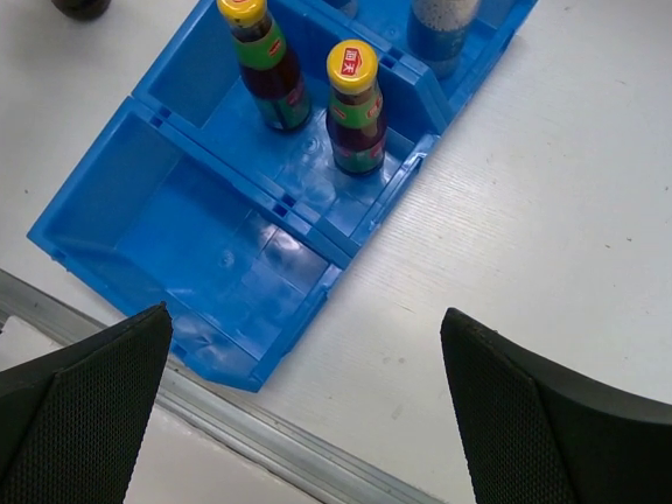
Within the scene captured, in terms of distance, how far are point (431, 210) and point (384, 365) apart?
0.548ft

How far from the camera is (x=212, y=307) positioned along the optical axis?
18.87 inches

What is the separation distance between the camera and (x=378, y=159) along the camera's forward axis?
456 millimetres

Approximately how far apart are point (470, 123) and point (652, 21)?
0.702 feet

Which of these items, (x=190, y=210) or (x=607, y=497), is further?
(x=190, y=210)

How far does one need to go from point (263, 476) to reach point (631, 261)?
0.428 meters

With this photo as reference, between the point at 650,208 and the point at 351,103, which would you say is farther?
the point at 650,208

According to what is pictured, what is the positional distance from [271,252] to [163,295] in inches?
4.63

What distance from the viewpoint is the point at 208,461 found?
0.458 metres

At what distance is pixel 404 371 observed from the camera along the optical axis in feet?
1.515

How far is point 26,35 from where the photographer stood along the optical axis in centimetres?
53.5

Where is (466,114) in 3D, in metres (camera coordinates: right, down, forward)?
(0.137, -0.145, 0.489)

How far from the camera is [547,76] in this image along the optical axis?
0.488 m

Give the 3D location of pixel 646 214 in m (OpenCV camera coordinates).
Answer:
(0.312, -0.038, 0.464)

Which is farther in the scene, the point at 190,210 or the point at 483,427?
the point at 190,210

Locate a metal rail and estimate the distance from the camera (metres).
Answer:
(300, 457), 0.459 metres

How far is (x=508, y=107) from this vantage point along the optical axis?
0.487 m

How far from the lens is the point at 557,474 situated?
7.5 centimetres
